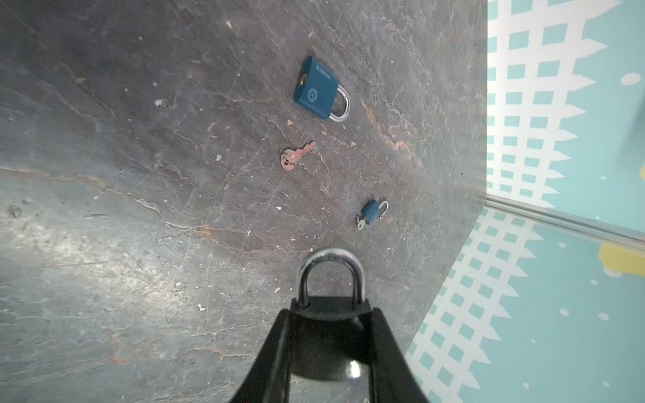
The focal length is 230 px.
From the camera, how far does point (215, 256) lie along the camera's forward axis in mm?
192

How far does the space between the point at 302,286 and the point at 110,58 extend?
0.510 ft

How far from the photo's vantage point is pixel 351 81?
23.9 cm

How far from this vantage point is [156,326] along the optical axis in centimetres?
17.5

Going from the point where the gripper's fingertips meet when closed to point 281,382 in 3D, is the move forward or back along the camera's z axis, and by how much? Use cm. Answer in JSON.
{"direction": "back", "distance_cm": 2.2}

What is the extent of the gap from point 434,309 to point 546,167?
465 millimetres

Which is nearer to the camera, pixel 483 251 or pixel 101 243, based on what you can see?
pixel 101 243

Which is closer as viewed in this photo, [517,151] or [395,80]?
[395,80]

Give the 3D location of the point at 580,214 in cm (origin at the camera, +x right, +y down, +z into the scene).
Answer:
(69.1, 5.0, 61.1)

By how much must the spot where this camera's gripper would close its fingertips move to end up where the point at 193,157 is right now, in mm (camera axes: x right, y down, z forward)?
(-95, -76, 68)

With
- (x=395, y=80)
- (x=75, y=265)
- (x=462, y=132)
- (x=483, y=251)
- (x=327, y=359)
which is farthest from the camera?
(x=483, y=251)

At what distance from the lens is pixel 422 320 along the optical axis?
61.5 cm

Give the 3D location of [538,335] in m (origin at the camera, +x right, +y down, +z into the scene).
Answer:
(0.509, 0.319, 0.542)

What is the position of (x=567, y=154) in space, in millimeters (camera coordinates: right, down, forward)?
(564, -87, 526)

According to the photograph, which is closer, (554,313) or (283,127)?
(283,127)

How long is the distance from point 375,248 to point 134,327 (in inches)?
11.59

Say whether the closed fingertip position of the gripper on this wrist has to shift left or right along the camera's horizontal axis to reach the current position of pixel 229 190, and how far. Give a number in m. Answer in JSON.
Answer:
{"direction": "left", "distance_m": 0.079}

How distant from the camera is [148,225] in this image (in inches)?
6.11

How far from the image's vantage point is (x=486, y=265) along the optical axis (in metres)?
0.677

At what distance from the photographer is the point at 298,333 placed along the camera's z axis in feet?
0.286

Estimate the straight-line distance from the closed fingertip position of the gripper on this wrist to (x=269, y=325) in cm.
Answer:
19.2

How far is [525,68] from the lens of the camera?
1.503ft

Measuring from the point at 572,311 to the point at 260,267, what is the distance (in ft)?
2.472

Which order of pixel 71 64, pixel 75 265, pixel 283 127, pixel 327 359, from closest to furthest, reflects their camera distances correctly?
pixel 327 359, pixel 71 64, pixel 75 265, pixel 283 127

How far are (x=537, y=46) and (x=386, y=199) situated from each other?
415mm

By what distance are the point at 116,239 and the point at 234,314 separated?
0.392 feet

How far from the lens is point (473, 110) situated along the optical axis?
1.547 feet
